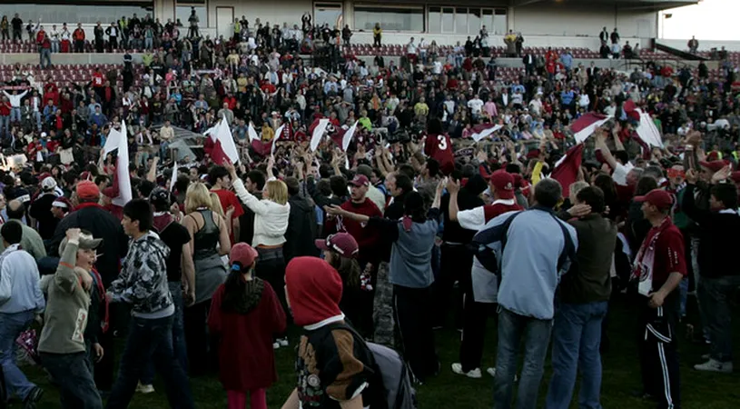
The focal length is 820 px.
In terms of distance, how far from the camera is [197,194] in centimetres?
723

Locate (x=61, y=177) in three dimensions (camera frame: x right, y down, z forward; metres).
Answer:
(-4.82, -0.42, 12.76)

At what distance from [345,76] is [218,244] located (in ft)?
80.3

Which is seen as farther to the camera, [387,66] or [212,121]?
[387,66]

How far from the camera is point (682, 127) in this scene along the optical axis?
26.5m

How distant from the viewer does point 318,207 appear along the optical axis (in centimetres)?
1007

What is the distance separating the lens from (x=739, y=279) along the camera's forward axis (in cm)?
780

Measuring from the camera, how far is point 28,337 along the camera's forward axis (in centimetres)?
805

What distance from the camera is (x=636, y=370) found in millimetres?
8016

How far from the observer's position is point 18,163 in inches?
679

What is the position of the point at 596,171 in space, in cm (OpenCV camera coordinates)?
(288, -42, 1036)

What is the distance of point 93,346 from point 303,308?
3.08 metres

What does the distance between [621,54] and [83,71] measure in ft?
84.6

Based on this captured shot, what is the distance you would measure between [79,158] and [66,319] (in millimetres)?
16489

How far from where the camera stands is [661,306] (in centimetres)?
667

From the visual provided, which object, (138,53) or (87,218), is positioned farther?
(138,53)

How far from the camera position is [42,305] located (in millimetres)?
6684

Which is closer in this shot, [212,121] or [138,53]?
[212,121]

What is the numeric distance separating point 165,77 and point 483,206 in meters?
22.8

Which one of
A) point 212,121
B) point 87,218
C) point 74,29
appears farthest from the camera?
point 74,29

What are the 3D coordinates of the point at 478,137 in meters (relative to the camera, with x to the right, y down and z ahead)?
(2.19, -1.35, 16.56)

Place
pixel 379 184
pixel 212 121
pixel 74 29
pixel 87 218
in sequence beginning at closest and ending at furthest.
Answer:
1. pixel 87 218
2. pixel 379 184
3. pixel 212 121
4. pixel 74 29

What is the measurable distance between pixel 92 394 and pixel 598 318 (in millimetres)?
3805
